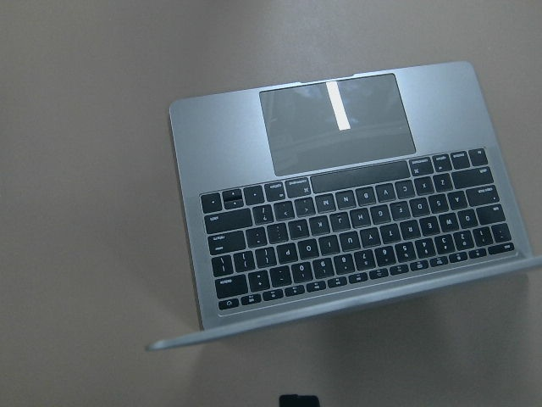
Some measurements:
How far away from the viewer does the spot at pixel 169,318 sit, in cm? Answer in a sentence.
The distance between the lens and the spot at pixel 169,318 is 33.3 cm.

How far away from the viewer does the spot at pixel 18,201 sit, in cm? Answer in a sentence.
The distance between the lens and the spot at pixel 18,201 is 34.3 cm.

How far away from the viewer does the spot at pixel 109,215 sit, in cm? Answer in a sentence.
The distance between the lens and the spot at pixel 109,215 is 34.7 cm.

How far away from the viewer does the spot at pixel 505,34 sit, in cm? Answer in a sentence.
The distance between the lens and the spot at pixel 505,34 is 41.9 cm.

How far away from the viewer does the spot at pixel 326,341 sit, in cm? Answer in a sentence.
The distance between the lens and the spot at pixel 326,341 is 34.0 cm.

